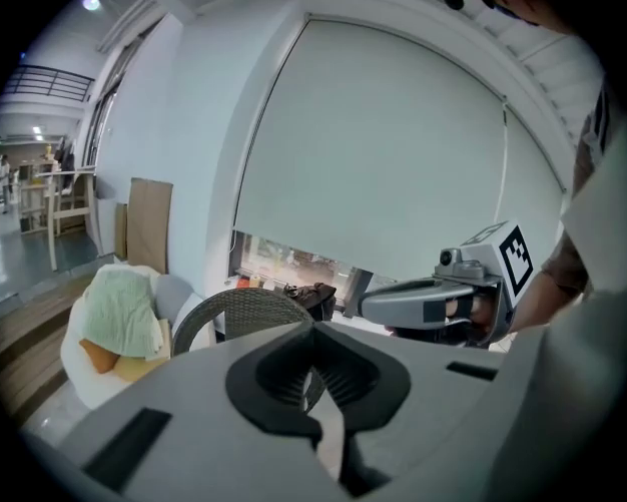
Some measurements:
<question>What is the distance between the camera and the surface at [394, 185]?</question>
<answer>76.2 centimeters</answer>
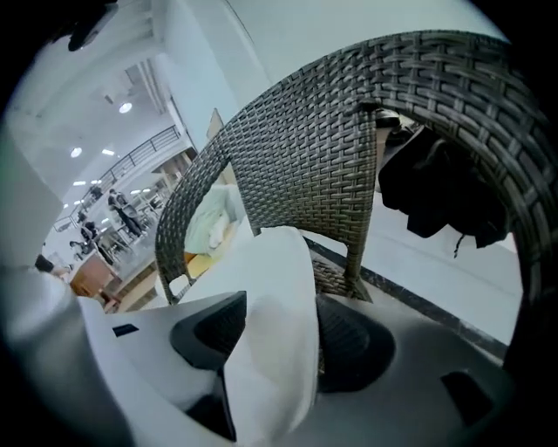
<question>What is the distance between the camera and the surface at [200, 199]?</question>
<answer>30.9 centimeters</answer>
